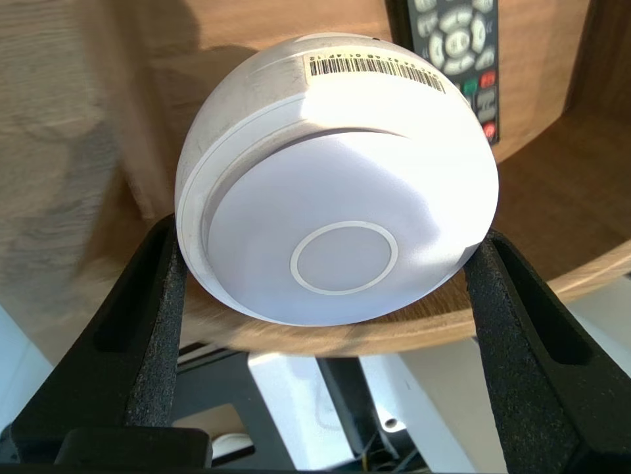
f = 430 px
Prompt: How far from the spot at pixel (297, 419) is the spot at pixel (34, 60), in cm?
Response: approx. 63 centimetres

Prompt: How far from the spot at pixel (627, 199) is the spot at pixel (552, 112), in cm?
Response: approx. 8 centimetres

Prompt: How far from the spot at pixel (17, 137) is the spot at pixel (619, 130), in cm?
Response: approx. 77 centimetres

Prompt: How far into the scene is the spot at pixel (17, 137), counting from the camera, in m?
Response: approx. 0.66 metres

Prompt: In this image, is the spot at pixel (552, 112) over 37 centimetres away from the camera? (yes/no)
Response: no

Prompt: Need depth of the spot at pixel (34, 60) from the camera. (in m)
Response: approx. 0.61 metres

